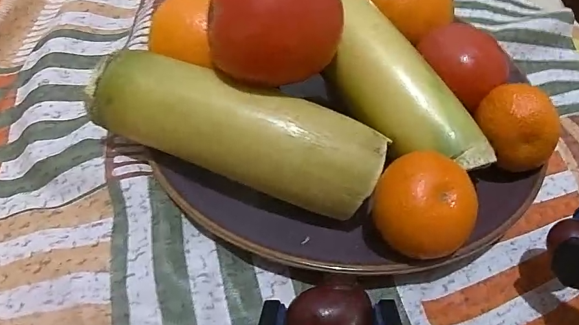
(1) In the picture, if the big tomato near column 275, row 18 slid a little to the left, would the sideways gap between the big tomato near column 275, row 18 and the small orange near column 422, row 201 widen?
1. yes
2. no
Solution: 1. yes
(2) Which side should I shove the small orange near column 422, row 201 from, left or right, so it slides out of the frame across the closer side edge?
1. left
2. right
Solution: 1. left
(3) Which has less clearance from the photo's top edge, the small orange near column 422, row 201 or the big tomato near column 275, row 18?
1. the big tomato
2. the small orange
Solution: 1. the big tomato
